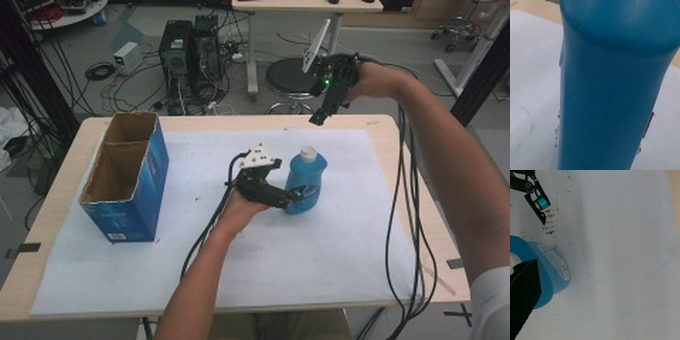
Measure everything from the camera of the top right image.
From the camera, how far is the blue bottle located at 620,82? 8.2 cm
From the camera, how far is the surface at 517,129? 23.3 cm
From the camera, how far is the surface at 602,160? 10.8 cm
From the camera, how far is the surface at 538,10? 48.6 cm
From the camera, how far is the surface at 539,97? 27.3 cm
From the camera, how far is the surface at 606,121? 9.4 cm
